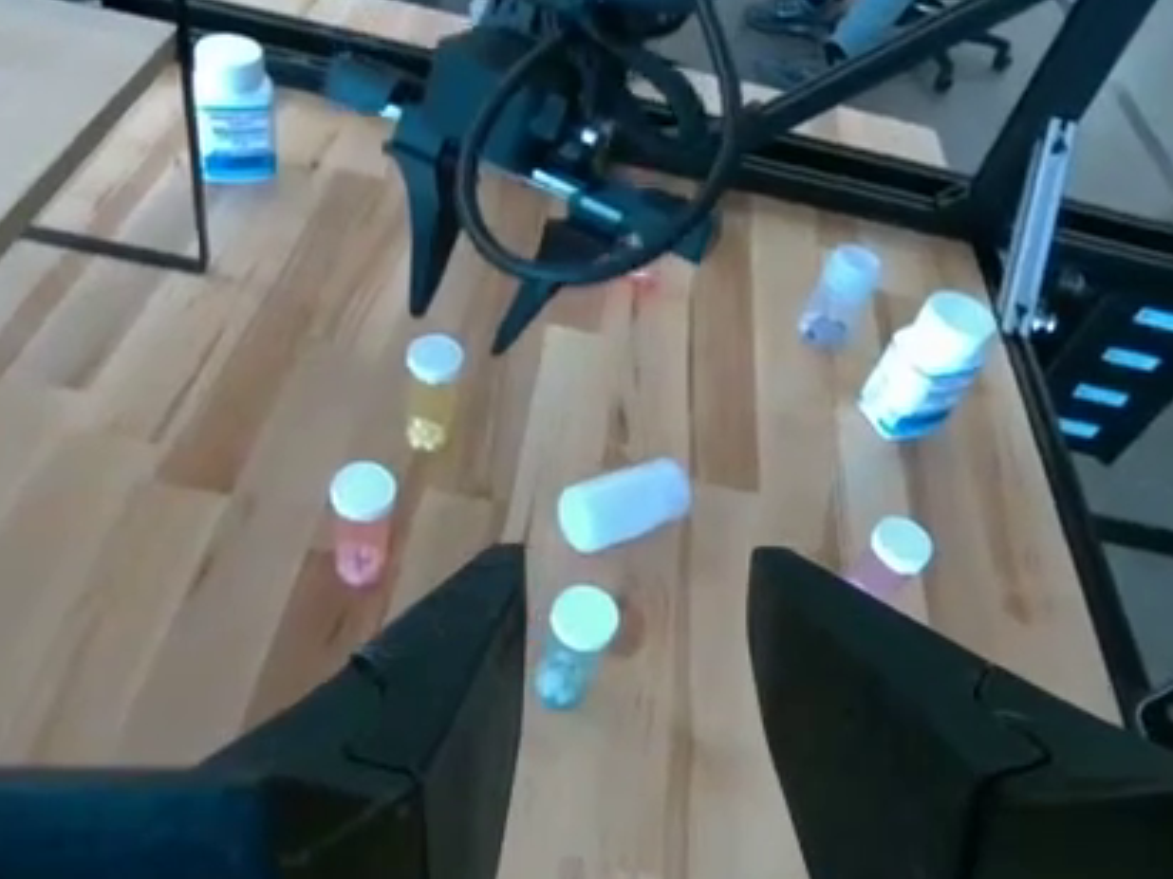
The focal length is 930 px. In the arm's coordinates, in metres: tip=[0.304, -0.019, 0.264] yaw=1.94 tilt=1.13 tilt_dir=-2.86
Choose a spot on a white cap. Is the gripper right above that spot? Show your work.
White cap: pixel (365, 490)
Spot straight below the gripper: below the picture
Gap right in the picture ~ -0.058 m
Gap up in the picture ~ 0.186 m
Picture right, in the arm's axes = (cos(yaw), sin(yaw)) = (cos(1.94), sin(1.94)) = (-0.361, 0.933)
Picture up, in the arm's axes = (-sin(yaw), cos(yaw)) = (-0.933, -0.361)
Move = gap right * picture right + gap up * picture up = -0.058 * (-0.361, 0.933) + 0.186 * (-0.933, -0.361) = (-0.153, -0.121) m
New position = tip + move = (0.304, -0.019) + (-0.153, -0.121) = (0.151, -0.140) m
Length of the move = sqrt((-0.153)**2 + (-0.121)**2) = 0.195 m
Lined up (within 0.02 m)? 0.195 >= 0.02, so no
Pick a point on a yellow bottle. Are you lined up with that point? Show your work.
Yellow bottle: pixel (434, 354)
Spot straight below the gripper: below the picture
Gap right in the picture ~ -0.037 m
Gap up in the picture ~ 0.272 m
Picture right, in the arm's axes = (cos(yaw), sin(yaw)) = (cos(1.94), sin(1.94)) = (-0.361, 0.933)
Picture up, in the arm's axes = (-sin(yaw), cos(yaw)) = (-0.933, -0.361)
Move = gap right * picture right + gap up * picture up = -0.037 * (-0.361, 0.933) + 0.272 * (-0.933, -0.361) = (-0.240, -0.133) m
New position = tip + move = (0.304, -0.019) + (-0.240, -0.133) = (0.064, -0.152) m
Length of the move = sqrt((-0.240)**2 + (-0.133)**2) = 0.274 m
Lined up (within 0.02 m)? 0.274 >= 0.02, so no
